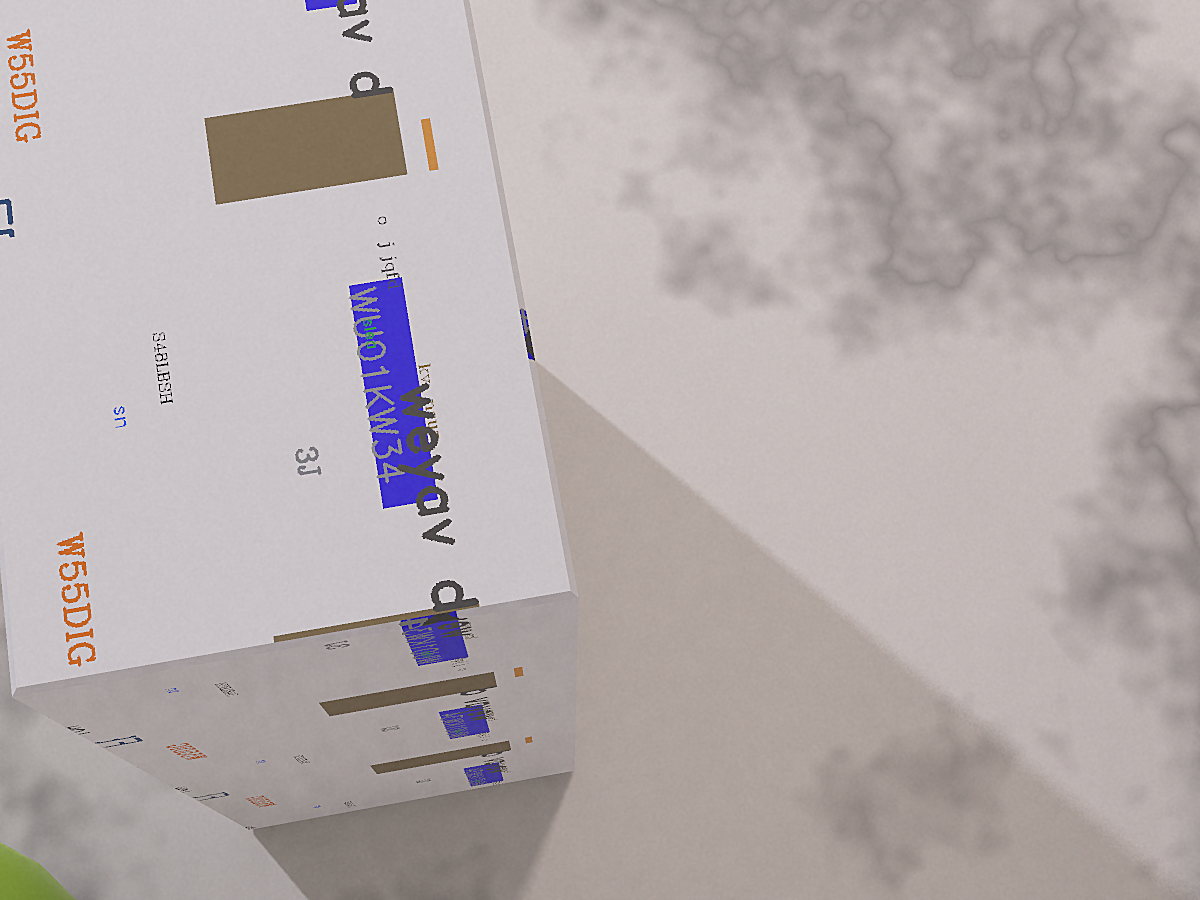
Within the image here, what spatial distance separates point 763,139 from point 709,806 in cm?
14.6

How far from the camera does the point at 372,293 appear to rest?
0.220 metres

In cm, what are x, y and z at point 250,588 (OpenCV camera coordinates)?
(-4.0, 1.6, 20.9)

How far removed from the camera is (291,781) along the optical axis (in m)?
0.307

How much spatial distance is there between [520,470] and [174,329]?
45mm

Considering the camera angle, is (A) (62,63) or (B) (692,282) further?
(B) (692,282)

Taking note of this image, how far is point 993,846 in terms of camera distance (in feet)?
1.185

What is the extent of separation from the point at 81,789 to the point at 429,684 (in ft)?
0.476

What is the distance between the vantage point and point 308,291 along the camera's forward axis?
0.722 feet

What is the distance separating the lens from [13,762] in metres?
0.363

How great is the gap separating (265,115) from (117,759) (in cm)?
17.9

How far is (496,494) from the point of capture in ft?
0.699

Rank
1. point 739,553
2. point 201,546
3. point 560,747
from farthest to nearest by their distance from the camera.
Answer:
point 739,553 → point 560,747 → point 201,546

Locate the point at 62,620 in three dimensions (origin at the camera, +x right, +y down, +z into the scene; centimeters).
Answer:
(-6.1, 1.9, 20.8)

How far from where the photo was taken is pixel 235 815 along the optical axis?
13.20 inches

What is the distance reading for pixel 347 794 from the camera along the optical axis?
33.6cm

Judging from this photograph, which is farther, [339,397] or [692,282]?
[692,282]
